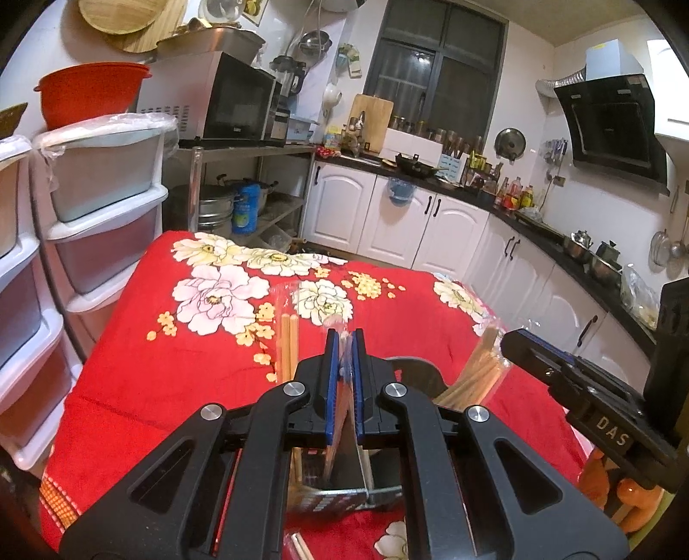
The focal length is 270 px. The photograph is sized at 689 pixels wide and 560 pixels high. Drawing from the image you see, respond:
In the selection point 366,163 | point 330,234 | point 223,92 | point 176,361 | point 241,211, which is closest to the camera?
point 176,361

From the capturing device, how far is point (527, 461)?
43 millimetres

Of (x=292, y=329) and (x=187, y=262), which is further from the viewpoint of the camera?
(x=187, y=262)

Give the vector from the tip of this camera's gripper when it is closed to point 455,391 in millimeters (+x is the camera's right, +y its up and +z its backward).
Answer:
(90, -58, -55)

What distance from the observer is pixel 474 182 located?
1886mm

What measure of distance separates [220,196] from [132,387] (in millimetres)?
652

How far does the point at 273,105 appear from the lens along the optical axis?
861mm

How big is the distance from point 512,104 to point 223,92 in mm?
2319

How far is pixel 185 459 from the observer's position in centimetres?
4.9

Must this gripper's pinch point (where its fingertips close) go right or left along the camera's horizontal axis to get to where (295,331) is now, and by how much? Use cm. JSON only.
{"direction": "left", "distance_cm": 3.1}

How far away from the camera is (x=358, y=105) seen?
6.020ft

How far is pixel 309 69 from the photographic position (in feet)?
4.917

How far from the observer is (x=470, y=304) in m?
0.589

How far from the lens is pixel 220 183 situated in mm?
1112

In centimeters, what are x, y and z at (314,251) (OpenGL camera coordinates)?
(-21.2, 17.0, -189.5)

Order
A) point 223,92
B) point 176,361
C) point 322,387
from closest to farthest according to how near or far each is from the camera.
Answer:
point 322,387 → point 176,361 → point 223,92

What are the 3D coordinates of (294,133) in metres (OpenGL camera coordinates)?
(-0.270, 0.774, -1.290)

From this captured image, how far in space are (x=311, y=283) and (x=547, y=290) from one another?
3.333 ft

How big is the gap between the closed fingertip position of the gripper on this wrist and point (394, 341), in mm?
302

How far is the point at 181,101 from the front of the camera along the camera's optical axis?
0.501 meters

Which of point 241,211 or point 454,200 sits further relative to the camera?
point 454,200

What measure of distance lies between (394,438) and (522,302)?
51.82 inches

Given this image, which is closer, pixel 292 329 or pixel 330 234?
pixel 292 329

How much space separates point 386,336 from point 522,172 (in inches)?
89.58

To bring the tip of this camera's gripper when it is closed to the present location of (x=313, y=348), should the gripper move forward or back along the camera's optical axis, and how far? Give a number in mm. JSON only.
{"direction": "forward", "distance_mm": 235}

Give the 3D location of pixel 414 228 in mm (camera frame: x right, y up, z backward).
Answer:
(469, 310, -1727)

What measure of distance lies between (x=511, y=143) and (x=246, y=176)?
2121 mm
